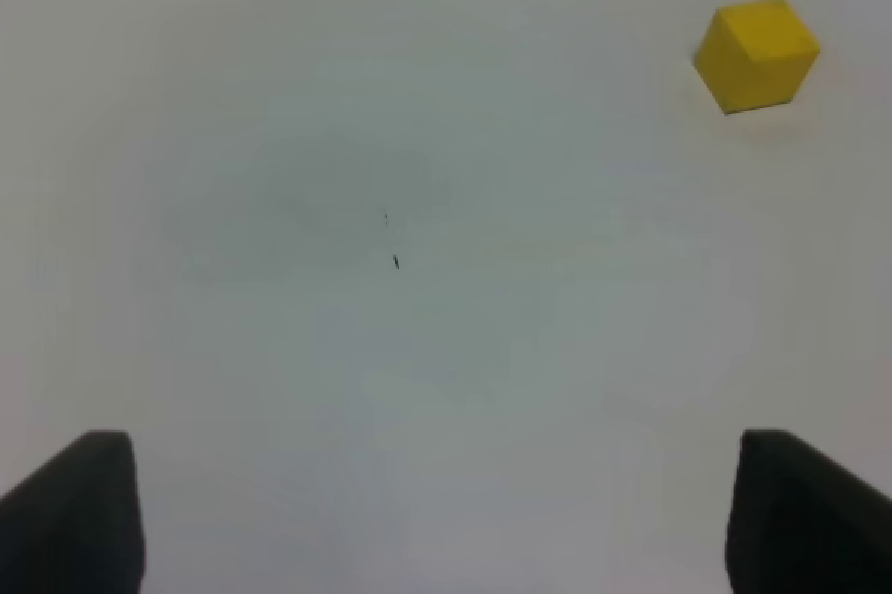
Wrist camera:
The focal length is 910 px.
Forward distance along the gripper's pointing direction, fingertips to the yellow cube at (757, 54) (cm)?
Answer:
34 centimeters from the fingertips.
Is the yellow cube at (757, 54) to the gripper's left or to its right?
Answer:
Looks like right.
